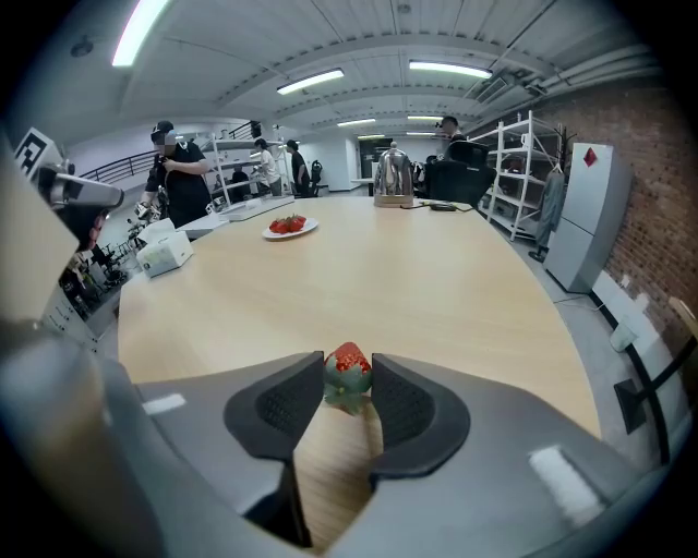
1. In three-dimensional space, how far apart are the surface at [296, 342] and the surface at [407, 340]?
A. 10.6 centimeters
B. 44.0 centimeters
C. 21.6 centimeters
A
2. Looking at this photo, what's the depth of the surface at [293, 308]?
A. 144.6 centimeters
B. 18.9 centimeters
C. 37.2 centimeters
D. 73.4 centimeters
B
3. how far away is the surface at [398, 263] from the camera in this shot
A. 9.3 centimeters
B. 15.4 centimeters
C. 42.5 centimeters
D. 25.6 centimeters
D
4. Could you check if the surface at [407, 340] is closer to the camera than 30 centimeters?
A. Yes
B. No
A
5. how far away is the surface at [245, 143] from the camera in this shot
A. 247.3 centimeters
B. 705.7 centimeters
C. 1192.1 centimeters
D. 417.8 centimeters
A
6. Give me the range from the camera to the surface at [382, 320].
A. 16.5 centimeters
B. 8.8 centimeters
A
